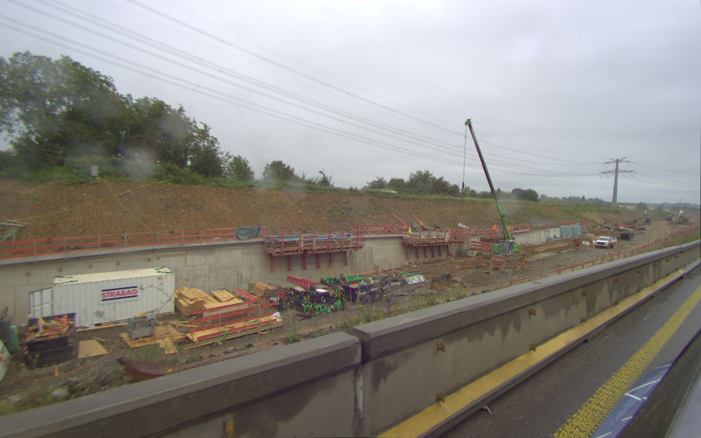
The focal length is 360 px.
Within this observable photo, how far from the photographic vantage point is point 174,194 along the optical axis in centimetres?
3899

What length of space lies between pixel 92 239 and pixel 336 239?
22321 millimetres

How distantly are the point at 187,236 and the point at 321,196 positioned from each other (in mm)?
23695

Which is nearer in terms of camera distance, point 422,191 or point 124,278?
point 124,278

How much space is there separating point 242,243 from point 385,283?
14.8m

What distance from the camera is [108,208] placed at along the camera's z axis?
33714mm

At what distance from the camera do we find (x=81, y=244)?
2623 cm

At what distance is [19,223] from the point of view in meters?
28.5

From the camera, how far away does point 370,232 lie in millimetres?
45496

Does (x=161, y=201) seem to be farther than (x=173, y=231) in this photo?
Yes

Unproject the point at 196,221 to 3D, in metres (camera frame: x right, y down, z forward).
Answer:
(-14.95, 0.58, 36.35)

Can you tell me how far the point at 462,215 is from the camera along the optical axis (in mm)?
67168

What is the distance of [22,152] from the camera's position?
43178mm

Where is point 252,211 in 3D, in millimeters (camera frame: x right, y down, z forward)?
(-10645, -311, 41389)

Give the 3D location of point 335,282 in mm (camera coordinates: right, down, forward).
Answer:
(-917, 5748, 31893)

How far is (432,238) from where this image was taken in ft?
167

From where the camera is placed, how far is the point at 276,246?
35.7m

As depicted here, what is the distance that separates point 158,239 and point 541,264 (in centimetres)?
4334

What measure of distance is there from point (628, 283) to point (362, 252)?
37530 mm

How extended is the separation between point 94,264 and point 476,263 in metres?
38.7

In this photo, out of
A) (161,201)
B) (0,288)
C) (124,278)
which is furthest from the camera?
(161,201)

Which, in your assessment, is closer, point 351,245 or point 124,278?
point 124,278

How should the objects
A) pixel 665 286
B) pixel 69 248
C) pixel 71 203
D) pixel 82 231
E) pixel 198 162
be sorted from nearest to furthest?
pixel 665 286
pixel 69 248
pixel 82 231
pixel 71 203
pixel 198 162
